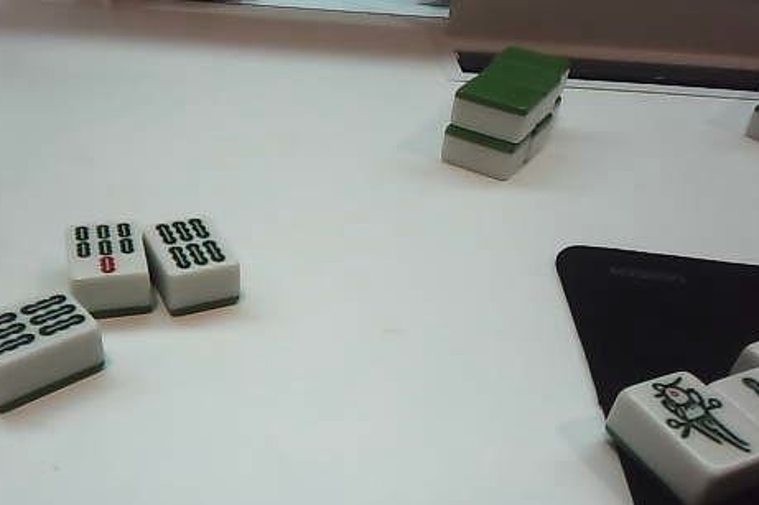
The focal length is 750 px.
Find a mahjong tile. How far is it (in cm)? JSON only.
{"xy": [33, 347], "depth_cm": 28.2}
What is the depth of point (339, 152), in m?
0.480
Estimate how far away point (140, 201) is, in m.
0.418
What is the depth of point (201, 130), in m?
0.496
